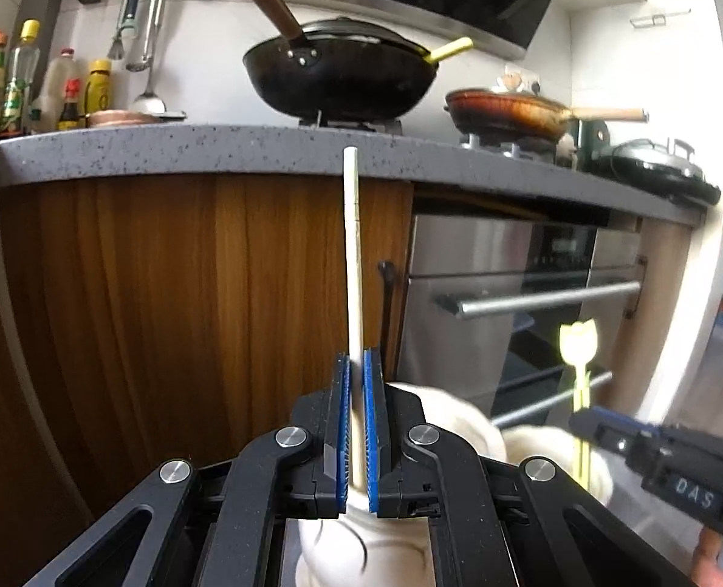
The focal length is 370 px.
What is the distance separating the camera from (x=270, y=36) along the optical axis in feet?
2.443

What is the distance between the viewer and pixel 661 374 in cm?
92.5

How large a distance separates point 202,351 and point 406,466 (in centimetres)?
35.2

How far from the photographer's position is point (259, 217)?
1.163ft

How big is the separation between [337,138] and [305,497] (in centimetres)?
32.2

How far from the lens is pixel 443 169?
1.255ft

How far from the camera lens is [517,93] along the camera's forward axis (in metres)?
0.670

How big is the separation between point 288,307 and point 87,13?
920 millimetres

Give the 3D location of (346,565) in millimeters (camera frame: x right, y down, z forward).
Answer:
(-6, 112, 124)

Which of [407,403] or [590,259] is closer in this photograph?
[407,403]

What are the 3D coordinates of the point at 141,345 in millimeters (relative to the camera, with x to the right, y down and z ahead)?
(-234, 58, 348)

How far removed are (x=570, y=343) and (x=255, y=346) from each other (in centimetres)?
31.4

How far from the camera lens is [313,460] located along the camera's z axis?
7.7 centimetres

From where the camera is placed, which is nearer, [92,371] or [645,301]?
[92,371]

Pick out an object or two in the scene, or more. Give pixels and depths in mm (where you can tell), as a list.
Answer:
- black wok (341, 74): 491 mm
- brown pan (508, 113): 687 mm
- grey speckled countertop (189, 153): 283 mm
- pale chopstick (353, 259)

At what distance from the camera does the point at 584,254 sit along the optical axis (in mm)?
574

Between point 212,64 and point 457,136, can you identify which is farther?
point 457,136

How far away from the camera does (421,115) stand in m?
0.976
